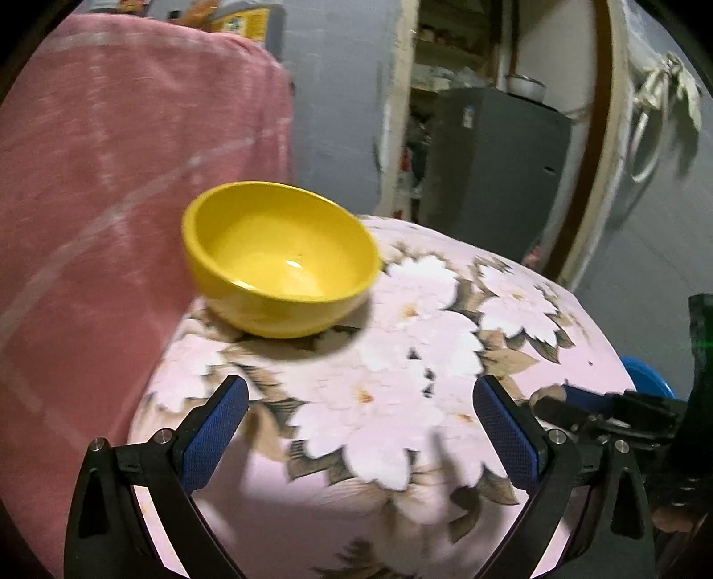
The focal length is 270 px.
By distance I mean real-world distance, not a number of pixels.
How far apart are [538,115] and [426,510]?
1253 mm

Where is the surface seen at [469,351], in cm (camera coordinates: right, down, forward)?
(9.1, 4.2, 20.9)

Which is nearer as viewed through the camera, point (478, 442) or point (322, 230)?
point (478, 442)

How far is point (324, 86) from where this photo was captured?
447 millimetres

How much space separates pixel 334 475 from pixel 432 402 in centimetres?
8.4

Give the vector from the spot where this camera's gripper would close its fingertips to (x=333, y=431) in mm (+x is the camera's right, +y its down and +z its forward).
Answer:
(-14, 39, 11)

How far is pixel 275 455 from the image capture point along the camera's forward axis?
0.121 metres

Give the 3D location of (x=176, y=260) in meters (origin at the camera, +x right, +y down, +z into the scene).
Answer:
(-0.136, -0.030, 0.171)

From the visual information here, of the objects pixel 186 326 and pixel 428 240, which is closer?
pixel 186 326

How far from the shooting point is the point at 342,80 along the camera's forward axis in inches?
17.36

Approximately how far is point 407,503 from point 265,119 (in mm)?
415

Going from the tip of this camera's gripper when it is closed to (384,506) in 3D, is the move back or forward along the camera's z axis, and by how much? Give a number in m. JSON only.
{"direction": "back", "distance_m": 0.021}

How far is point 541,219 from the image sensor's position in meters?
1.014

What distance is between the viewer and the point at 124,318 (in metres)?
0.119

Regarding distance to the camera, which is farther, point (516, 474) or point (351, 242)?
point (351, 242)

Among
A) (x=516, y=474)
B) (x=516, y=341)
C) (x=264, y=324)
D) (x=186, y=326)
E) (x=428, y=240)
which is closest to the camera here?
(x=516, y=474)

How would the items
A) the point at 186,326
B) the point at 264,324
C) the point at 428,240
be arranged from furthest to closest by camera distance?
1. the point at 428,240
2. the point at 186,326
3. the point at 264,324

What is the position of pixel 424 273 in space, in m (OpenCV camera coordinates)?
(0.064, -0.025, 0.256)

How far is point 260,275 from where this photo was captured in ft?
0.723

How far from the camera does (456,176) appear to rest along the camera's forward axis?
1009 mm

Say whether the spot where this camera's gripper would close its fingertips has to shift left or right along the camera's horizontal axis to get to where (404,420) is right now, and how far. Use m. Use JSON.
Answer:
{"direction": "right", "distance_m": 0.029}

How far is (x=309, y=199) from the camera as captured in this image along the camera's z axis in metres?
0.228

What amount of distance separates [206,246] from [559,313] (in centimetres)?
34.6

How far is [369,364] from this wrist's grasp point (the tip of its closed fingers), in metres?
0.058

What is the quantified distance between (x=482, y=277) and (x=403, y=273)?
8.2 cm

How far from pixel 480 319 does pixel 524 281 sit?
100mm

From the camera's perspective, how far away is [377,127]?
0.516 m
